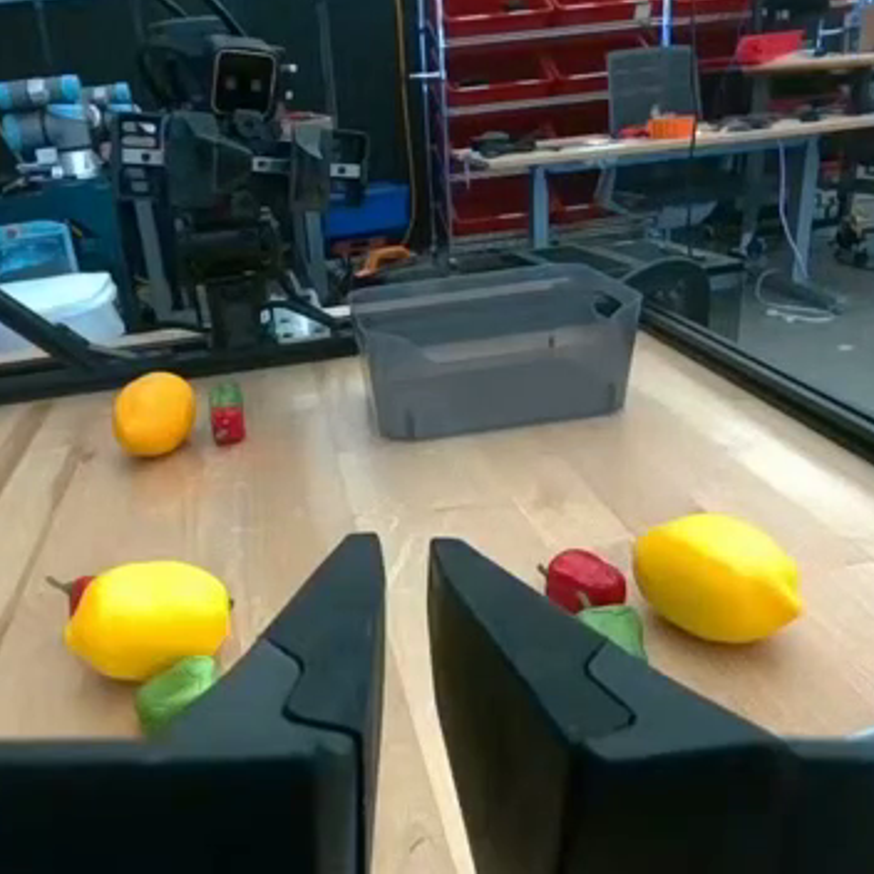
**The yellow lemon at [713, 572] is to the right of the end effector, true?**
yes

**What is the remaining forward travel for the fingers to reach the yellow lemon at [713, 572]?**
roughly 0.190 metres

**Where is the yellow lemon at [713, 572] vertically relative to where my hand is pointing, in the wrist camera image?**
down by 0.113 metres

